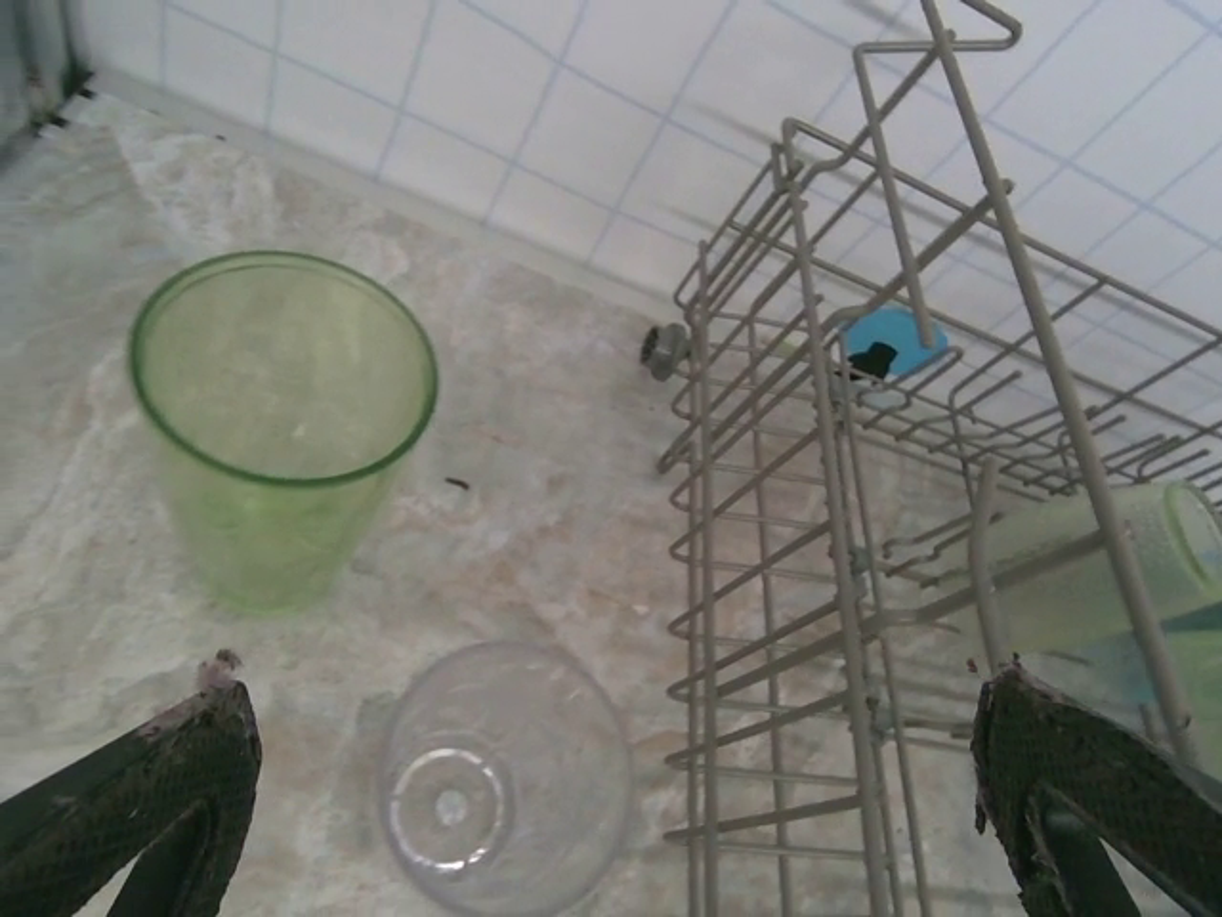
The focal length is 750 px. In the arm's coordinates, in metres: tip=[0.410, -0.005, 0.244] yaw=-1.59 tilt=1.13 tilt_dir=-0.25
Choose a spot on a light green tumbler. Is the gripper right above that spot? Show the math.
Light green tumbler: pixel (287, 377)
Going straight down, the gripper lands at: (346, 879)
Offset right in the image ~ -0.060 m
Offset up in the image ~ 0.147 m
Image right, in the arm's axes = (cos(yaw), sin(yaw)) = (cos(-1.59), sin(-1.59)) = (-0.019, -1.000)
Image up, in the arm's axes = (-sin(yaw), cos(yaw)) = (1.000, -0.019)
Move = offset right * image right + offset up * image up = -0.060 * (-0.019, -1.000) + 0.147 * (1.000, -0.019) = (0.148, 0.057) m
New position = tip + move = (0.410, -0.005) + (0.148, 0.057) = (0.558, 0.052) m
Length of the move = sqrt(0.148**2 + 0.057**2) = 0.159 m
Lined up (within 0.02 m)? 0.159 >= 0.02, so no
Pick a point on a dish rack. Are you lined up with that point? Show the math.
Dish rack: pixel (799, 577)
Going straight down, the gripper lands at: (346, 879)
Offset right in the image ~ 0.203 m
Offset up in the image ~ 0.146 m
Image right, in the arm's axes = (cos(yaw), sin(yaw)) = (cos(-1.59), sin(-1.59)) = (-0.019, -1.000)
Image up, in the arm's axes = (-sin(yaw), cos(yaw)) = (1.000, -0.019)
Move = offset right * image right + offset up * image up = 0.203 * (-0.019, -1.000) + 0.146 * (1.000, -0.019) = (0.142, -0.206) m
New position = tip + move = (0.410, -0.005) + (0.142, -0.206) = (0.552, -0.211) m
Length of the move = sqrt(0.142**2 + (-0.206)**2) = 0.250 m
Lined up (within 0.02 m)? 0.250 >= 0.02, so no
